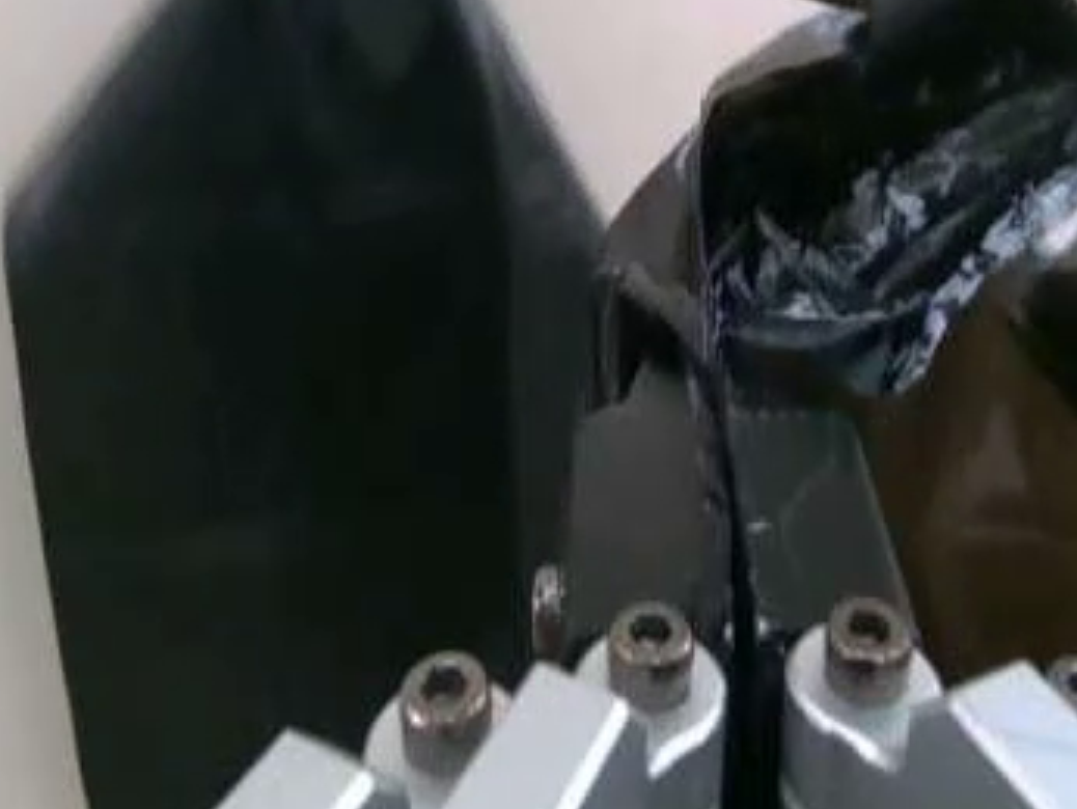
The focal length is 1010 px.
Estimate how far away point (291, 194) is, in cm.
43.6
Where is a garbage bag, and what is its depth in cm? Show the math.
Pixel: (303, 247)
Edges: (8, 266), (578, 182)
Size in pixels = √((578 − 8)² + (266 − 182)²) = 576 px
Actual size ≈ 25.0 cm
Distance = focal length × actual size / size in pixels = 1010 × 25.0 / 576 = 43.8 cm
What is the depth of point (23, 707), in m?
0.467
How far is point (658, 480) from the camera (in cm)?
11.7
